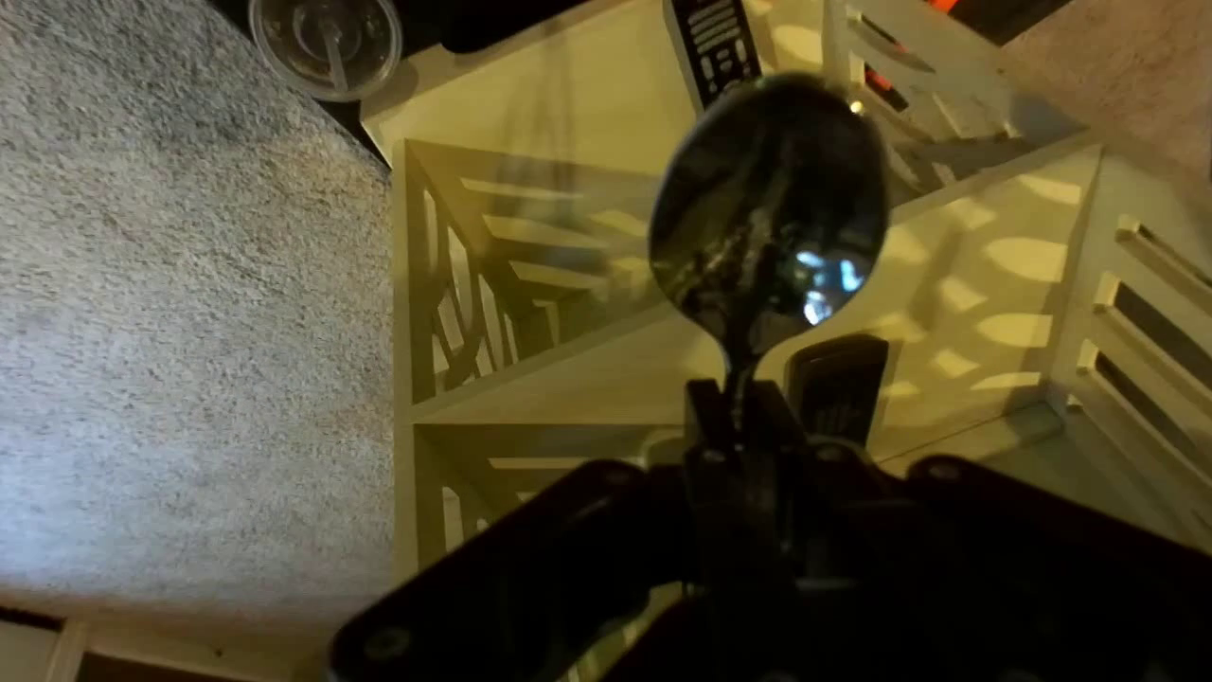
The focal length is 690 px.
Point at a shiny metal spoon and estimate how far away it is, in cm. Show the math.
Pixel: (771, 208)
Opposite edges: (680, 311), (860, 116)
Span in the image = sqrt((860 - 680)^2 + (311 - 116)^2) = 265 px
True span ≈ 4.9 cm
Distance = focal length * true span / span in the image = 690 * 4.9 / 265 = 12.8 cm
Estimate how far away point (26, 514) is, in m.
1.498
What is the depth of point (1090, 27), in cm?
117.0
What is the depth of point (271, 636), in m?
2.093
